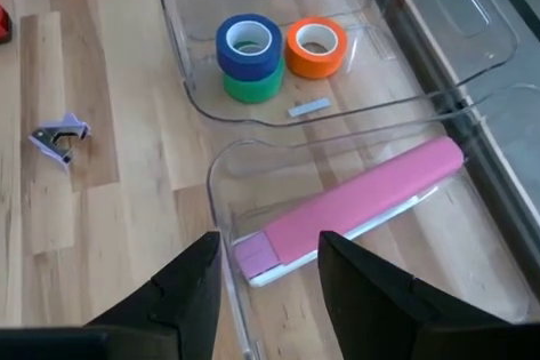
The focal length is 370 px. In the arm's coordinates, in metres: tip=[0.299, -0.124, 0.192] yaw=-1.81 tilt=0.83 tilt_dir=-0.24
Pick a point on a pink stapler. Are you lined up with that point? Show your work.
Pink stapler: pixel (348, 210)
Spot straight below the gripper: (250, 324)
Offset right in the image ≈ 0.065 m
Offset up in the image ≈ 0.065 m
Image right, in the arm's axes = (cos(yaw), sin(yaw)) = (cos(-1.81), sin(-1.81)) = (-0.237, -0.972)
Image up, in the arm's axes = (-sin(yaw), cos(yaw)) = (0.972, -0.237)
Move = offset right · image right + offset up · image up = 0.065 · (-0.237, -0.972) + 0.065 · (0.972, -0.237) = (0.048, -0.079) m
New position = tip + move = (0.299, -0.124) + (0.048, -0.079) = (0.347, -0.203) m
Length of the move = √(0.048² + (-0.079)²) = 0.092 m
Lined up (within 0.02 m)? 0.092 ≥ 0.02, so no
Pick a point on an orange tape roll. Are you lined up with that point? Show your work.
Orange tape roll: pixel (313, 63)
Spot straight below the gripper: (250, 324)
Offset right in the image ≈ 0.062 m
Offset up in the image ≈ 0.238 m
Image right, in the arm's axes = (cos(yaw), sin(yaw)) = (cos(-1.81), sin(-1.81)) = (-0.237, -0.972)
Image up, in the arm's axes = (-sin(yaw), cos(yaw)) = (0.972, -0.237)
Move = offset right · image right + offset up · image up = 0.062 · (-0.237, -0.972) + 0.238 · (0.972, -0.237) = (0.217, -0.117) m
New position = tip + move = (0.299, -0.124) + (0.217, -0.117) = (0.516, -0.241) m
Length of the move = √(0.217² + (-0.117)²) = 0.247 m
Lined up (within 0.02 m)? 0.247 ≥ 0.02, so no
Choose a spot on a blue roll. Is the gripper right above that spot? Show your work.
Blue roll: pixel (249, 40)
Spot straight below the gripper: (250, 324)
Offset right in the image ≈ 0.000 m
Offset up in the image ≈ 0.251 m
Image right, in the arm's axes = (cos(yaw), sin(yaw)) = (cos(-1.81), sin(-1.81)) = (-0.237, -0.972)
Image up, in the arm's axes = (-sin(yaw), cos(yaw)) = (0.972, -0.237)
Move = offset right · image right + offset up · image up = 0.000 · (-0.237, -0.972) + 0.251 · (0.972, -0.237) = (0.244, -0.059) m
New position = tip + move = (0.299, -0.124) + (0.244, -0.059) = (0.543, -0.183) m
Length of the move = √(0.244² + (-0.059)²) = 0.251 m
Lined up (within 0.02 m)? 0.251 ≥ 0.02, so no
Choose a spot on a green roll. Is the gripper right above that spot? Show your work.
Green roll: pixel (249, 92)
Spot straight below the gripper: (250, 324)
Offset right in the image ≈ 0.000 m
Offset up in the image ≈ 0.208 m
Image right, in the arm's axes = (cos(yaw), sin(yaw)) = (cos(-1.81), sin(-1.81)) = (-0.237, -0.972)
Image up, in the arm's axes = (-sin(yaw), cos(yaw)) = (0.972, -0.237)
Move = offset right · image right + offset up · image up = 0.000 · (-0.237, -0.972) + 0.208 · (0.972, -0.237) = (0.202, -0.049) m
New position = tip + move = (0.299, -0.124) + (0.202, -0.049) = (0.501, -0.173) m
Length of the move = √(0.202² + (-0.049)²) = 0.208 m
Lined up (within 0.02 m)? 0.208 ≥ 0.02, so no
